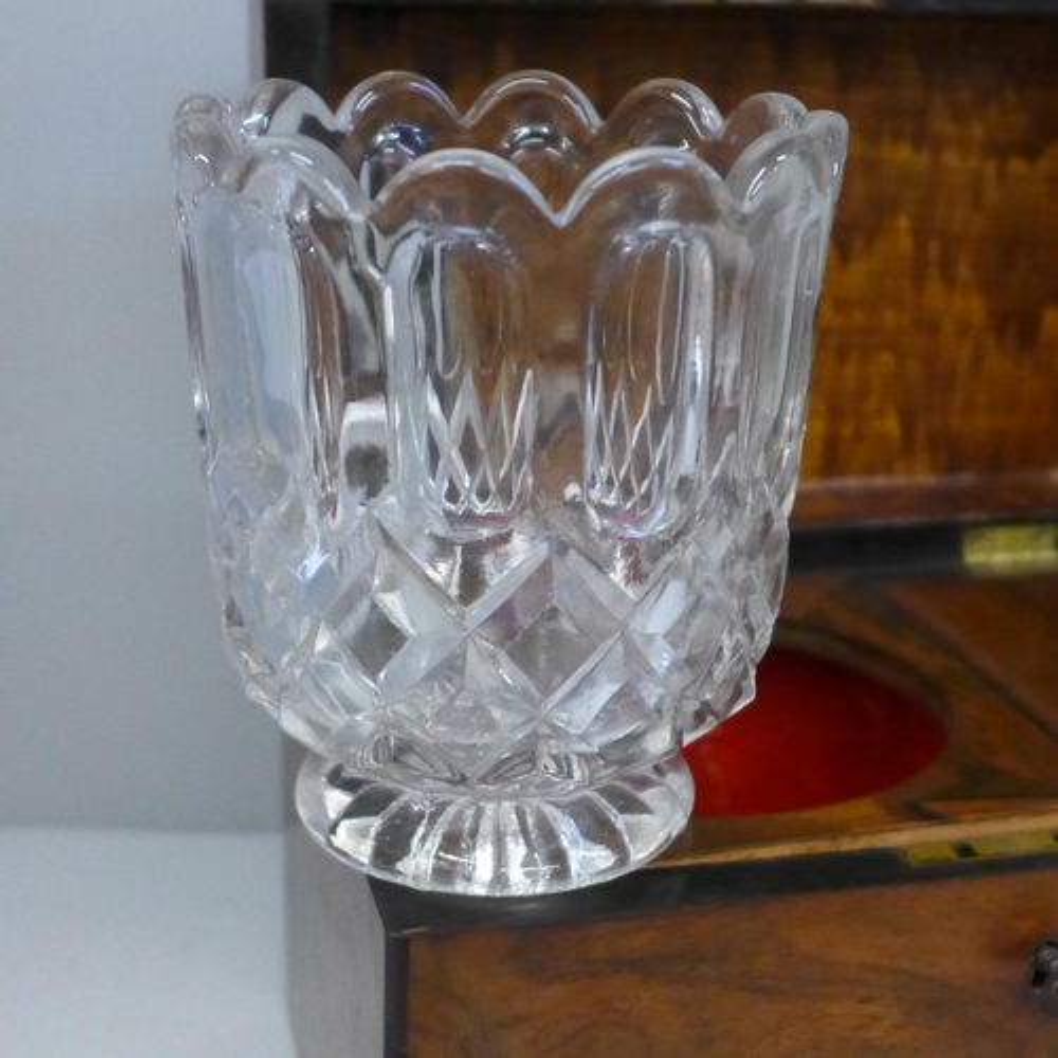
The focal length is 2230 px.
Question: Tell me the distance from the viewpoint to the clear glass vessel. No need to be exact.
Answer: roughly 0.33 m

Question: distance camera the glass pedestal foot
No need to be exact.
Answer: roughly 0.35 m

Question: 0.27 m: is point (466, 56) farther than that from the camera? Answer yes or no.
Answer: yes

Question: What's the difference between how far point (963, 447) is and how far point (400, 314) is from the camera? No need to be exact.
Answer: roughly 0.20 m

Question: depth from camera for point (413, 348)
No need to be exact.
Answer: roughly 0.32 m

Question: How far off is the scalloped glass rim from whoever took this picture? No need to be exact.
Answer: roughly 0.31 m

